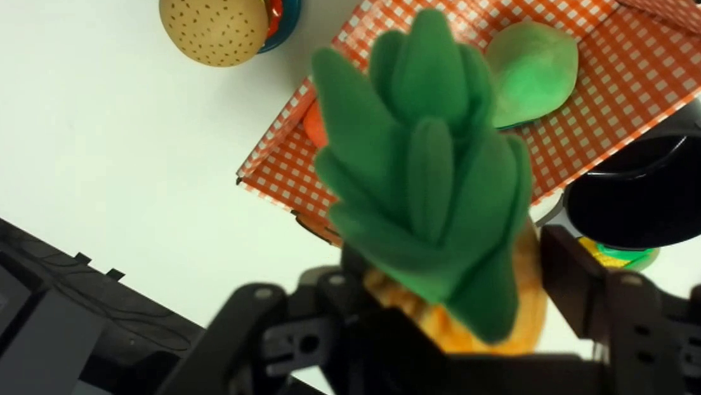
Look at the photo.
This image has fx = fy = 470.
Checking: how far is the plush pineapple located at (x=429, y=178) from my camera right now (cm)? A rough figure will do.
~13 centimetres.
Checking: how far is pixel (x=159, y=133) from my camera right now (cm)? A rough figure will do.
~44 centimetres.
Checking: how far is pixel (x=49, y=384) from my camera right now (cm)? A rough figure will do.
~147 centimetres.
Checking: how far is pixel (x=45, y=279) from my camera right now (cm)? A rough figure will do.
~158 centimetres.
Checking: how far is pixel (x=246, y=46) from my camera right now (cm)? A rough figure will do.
~31 centimetres.
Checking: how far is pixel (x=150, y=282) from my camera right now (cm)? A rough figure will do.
~62 centimetres.
